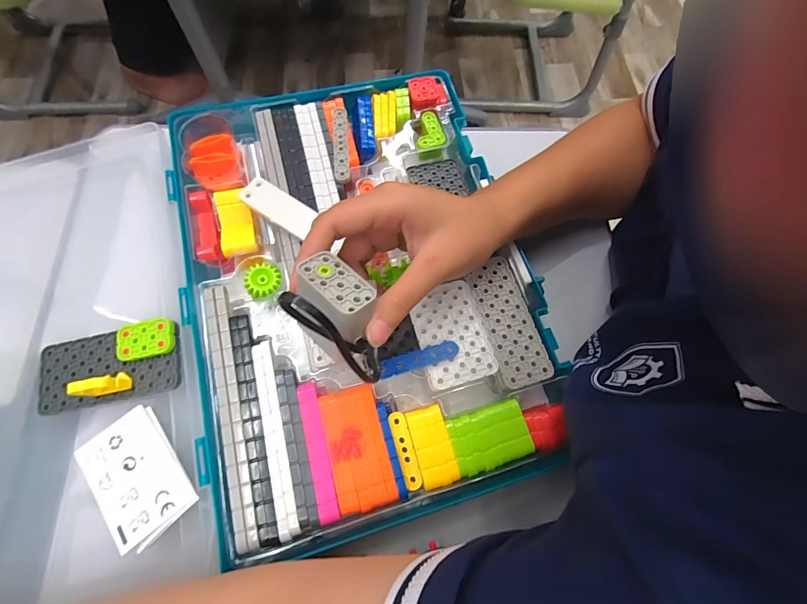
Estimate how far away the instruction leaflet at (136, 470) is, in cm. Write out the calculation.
Edges: (105, 428), (162, 534)
True span ≈ 7.7 cm
Span in pixels = √((162 - 105)² + (534 - 428)²) = 120 px
Focal length ≈ 370 px
Depth = focal length × true span / span in pixels = 370 × 7.7 / 120 = 23.7 cm
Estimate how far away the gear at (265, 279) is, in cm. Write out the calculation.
Edges: (243, 279), (282, 279)
True span ≈ 3.0 cm
Span in pixels = 282 - 243 = 39 px
Depth = focal length × true span / span in pixels = 370 × 3.0 / 39 = 28.5 cm
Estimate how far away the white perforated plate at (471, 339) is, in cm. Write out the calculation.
Edges: (436, 287), (470, 382)
True span ≈ 7.5 cm
Span in pixels = √((470 - 436)² + (382 - 287)²) = 101 px
Depth = focal length × true span / span in pixels = 370 × 7.5 / 101 = 27.5 cm
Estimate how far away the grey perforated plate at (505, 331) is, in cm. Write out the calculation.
Edges: (482, 267), (531, 385)
True span ≈ 9.7 cm
Span in pixels = √((531 - 482)² + (385 - 267)²) = 128 px
Depth = focal length × true span / span in pixels = 370 × 9.7 / 128 = 28.0 cm
